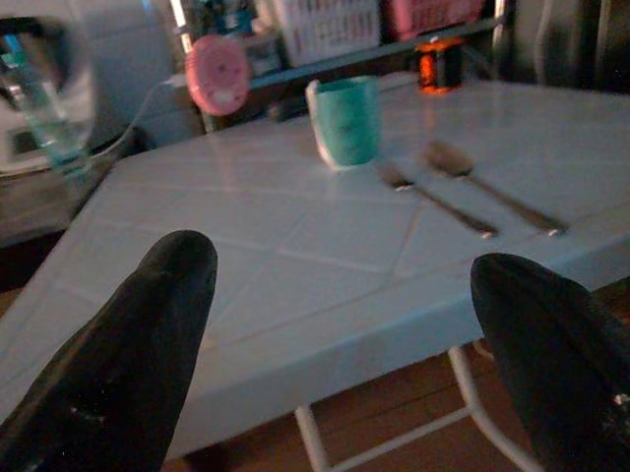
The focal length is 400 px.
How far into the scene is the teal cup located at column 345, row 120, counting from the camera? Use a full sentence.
The estimated depth of the teal cup located at column 345, row 120 from the camera is 42.7 cm.

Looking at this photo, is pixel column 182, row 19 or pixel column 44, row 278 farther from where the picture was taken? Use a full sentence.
From the camera's viewpoint, the farther of pixel column 182, row 19 and pixel column 44, row 278 is pixel column 182, row 19.

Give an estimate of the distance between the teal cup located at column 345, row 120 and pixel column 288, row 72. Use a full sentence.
The distance separating the teal cup located at column 345, row 120 and pixel column 288, row 72 is roughly 46.8 cm.

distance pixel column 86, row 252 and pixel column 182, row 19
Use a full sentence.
The real-world distance between pixel column 86, row 252 and pixel column 182, row 19 is approximately 54.6 cm.

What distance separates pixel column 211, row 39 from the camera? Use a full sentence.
The estimated depth of pixel column 211, row 39 from the camera is 74.7 cm.

